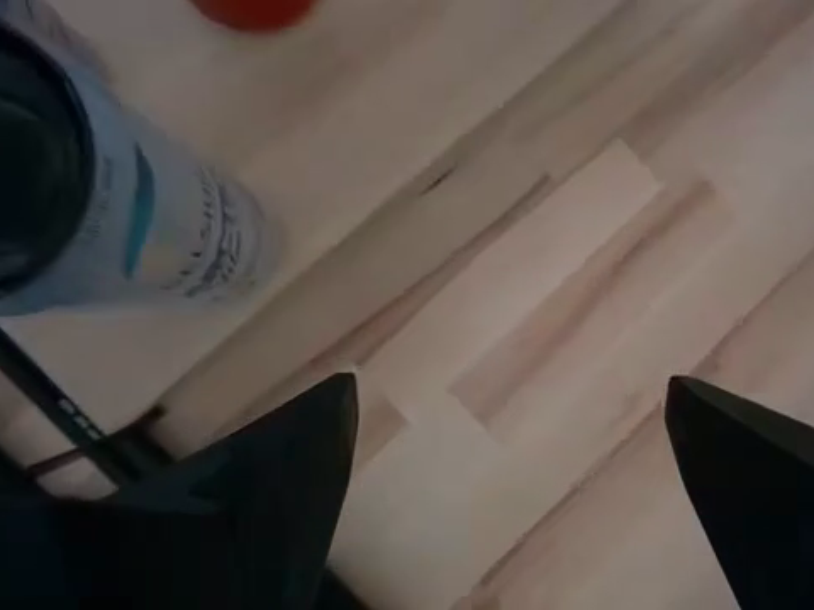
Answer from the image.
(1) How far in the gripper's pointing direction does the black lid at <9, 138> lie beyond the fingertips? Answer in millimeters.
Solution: Projected onto the approach axis, the distance from the fingertips to the black lid at <9, 138> comes to 10 mm.
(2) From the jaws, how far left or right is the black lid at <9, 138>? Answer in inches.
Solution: Lining my fingers up with the black lid at <9, 138> takes a sideways move of 3.8 in to the left.
